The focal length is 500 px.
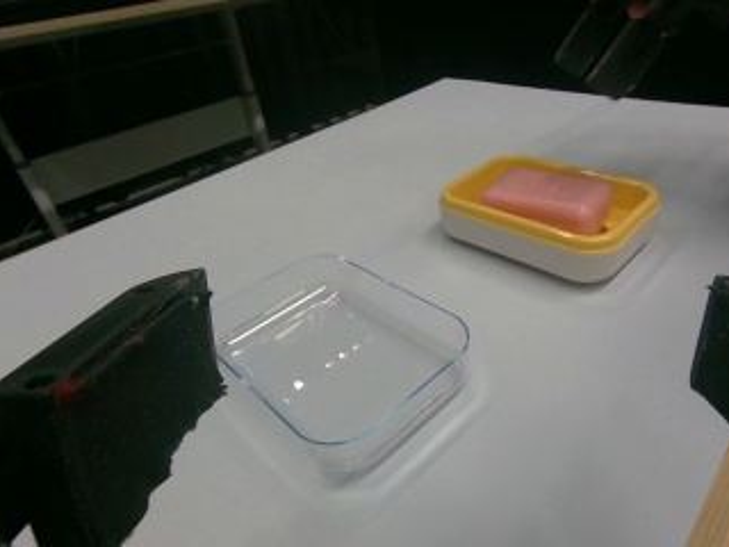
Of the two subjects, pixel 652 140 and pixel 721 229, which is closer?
pixel 721 229

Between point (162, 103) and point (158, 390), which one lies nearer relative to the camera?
point (158, 390)

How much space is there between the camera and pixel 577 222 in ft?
0.954

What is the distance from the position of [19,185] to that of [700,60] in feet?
6.305

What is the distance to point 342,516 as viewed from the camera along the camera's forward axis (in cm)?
19.9

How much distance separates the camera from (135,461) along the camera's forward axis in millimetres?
69

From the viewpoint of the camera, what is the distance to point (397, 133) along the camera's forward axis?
0.575m

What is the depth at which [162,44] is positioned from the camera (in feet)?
5.948

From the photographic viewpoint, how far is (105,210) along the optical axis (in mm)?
2010

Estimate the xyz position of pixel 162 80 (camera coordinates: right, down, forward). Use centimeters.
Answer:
(-72.3, -69.7, 185.2)

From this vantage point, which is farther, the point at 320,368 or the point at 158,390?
the point at 320,368

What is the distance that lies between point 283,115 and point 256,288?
2.065 m

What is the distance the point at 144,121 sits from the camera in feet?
6.141

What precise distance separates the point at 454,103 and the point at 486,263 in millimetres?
381

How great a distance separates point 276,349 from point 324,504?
10.5 centimetres

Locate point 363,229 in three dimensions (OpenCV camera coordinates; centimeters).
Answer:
(0.0, -3.5, 39.3)

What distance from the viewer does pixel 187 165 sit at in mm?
2107
